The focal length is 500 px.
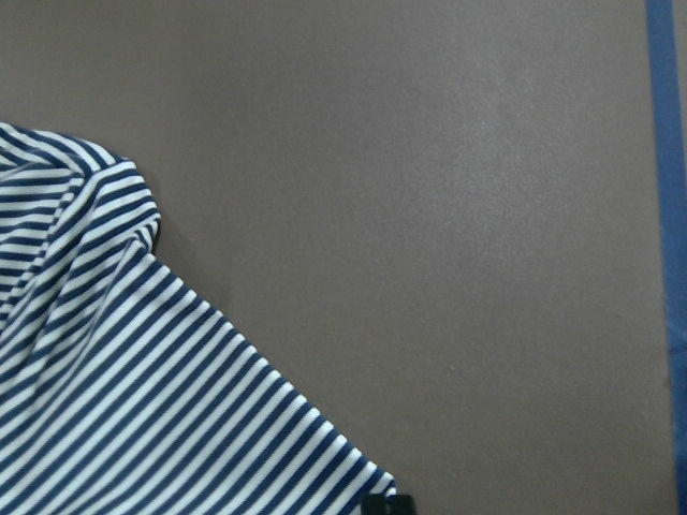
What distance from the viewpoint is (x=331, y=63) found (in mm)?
206

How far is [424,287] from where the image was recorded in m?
0.18

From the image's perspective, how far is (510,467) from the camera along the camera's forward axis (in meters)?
0.16

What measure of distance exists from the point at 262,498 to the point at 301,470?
0.050 ft

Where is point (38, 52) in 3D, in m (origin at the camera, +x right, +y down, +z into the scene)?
(-0.137, -0.091, 0.220)

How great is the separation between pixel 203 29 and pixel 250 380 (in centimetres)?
15.1

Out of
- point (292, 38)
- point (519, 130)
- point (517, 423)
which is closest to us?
point (517, 423)

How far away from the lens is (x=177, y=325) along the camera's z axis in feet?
0.59

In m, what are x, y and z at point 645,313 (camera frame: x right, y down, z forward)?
(0.102, 0.020, 0.169)

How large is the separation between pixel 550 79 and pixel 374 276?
0.10 m

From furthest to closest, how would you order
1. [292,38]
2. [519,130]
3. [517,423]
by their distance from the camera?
[292,38], [519,130], [517,423]

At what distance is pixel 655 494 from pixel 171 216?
7.56 inches

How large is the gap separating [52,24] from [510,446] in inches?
10.16

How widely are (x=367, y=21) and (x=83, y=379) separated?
17.8 centimetres

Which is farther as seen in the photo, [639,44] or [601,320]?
[639,44]

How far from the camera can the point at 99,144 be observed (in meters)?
0.20

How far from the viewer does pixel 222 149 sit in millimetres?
200

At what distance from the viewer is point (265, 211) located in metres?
0.19

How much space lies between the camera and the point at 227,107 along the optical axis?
0.20 metres

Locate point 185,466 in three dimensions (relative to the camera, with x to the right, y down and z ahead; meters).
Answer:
(-0.053, 0.070, 0.165)

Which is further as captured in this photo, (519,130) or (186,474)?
(519,130)

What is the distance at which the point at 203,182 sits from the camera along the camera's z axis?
0.20m

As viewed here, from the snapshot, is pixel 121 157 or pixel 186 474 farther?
pixel 121 157
